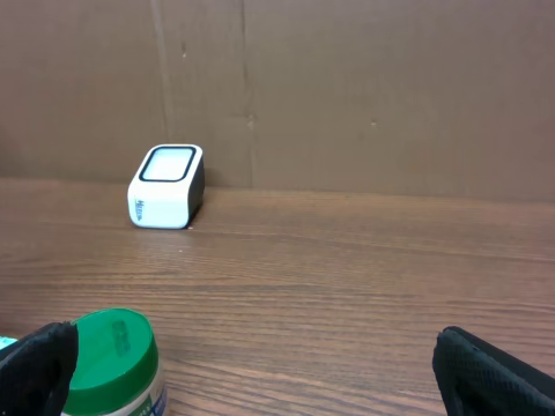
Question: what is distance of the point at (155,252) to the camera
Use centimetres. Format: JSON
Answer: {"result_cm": 46.9}

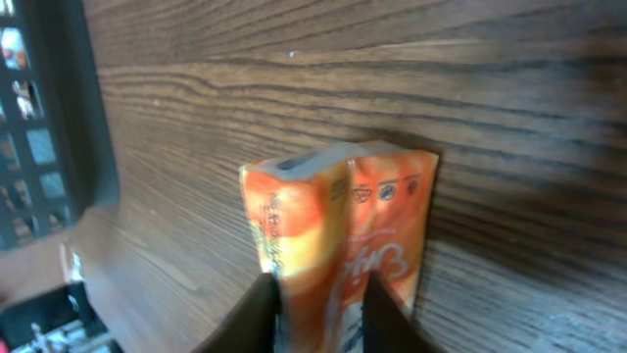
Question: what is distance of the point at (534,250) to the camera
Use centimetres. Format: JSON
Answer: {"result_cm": 8.7}

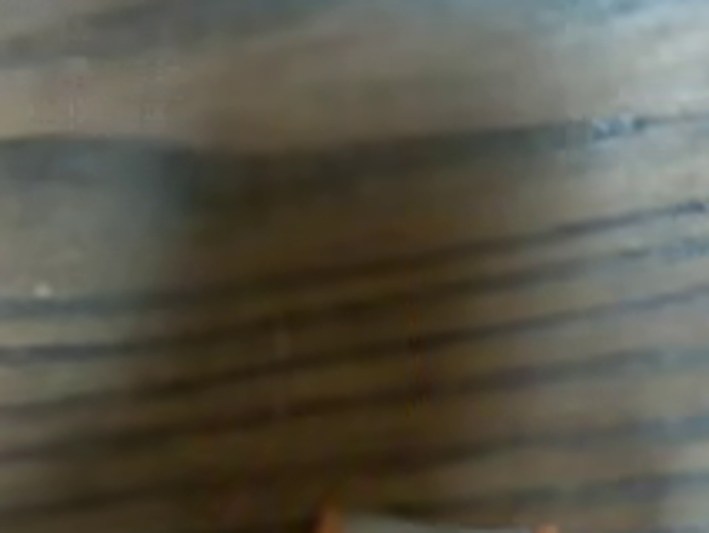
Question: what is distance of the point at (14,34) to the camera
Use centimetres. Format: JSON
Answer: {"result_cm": 10.4}

